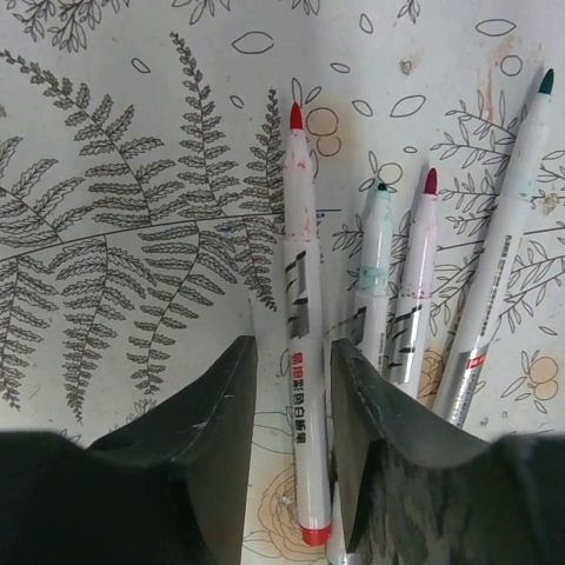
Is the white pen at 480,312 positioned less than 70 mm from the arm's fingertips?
yep
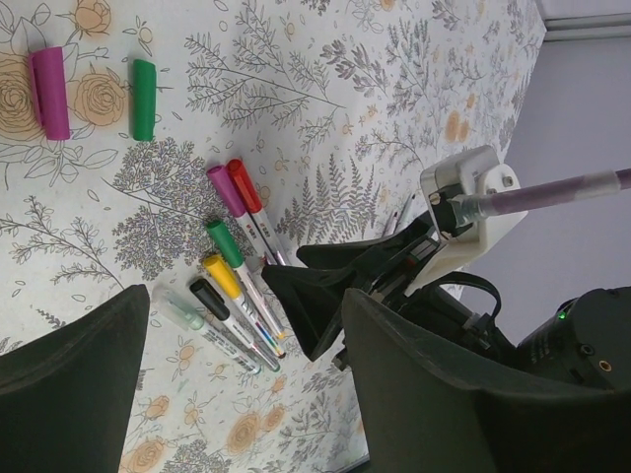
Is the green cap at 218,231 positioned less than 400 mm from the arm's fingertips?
yep
